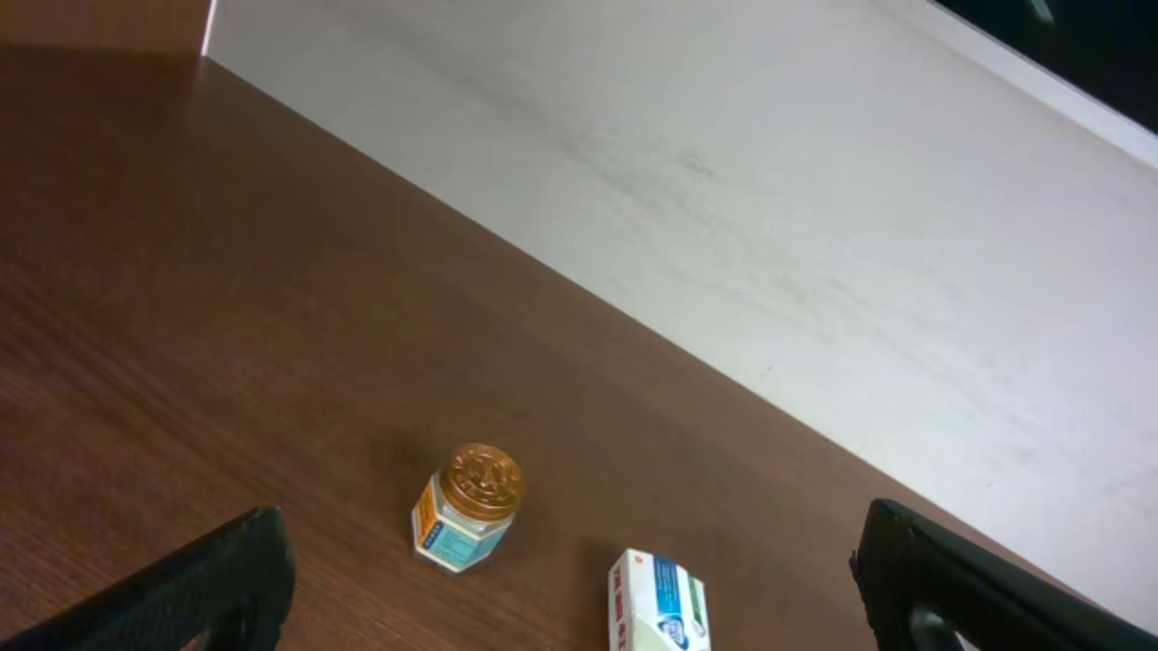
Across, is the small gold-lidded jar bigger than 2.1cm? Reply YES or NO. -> YES
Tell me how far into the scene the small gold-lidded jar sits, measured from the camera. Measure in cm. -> Along the camera's viewing axis, the small gold-lidded jar is 27.2cm out.
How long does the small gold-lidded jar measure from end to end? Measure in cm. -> The object referred to as the small gold-lidded jar is roughly 6.1cm long.
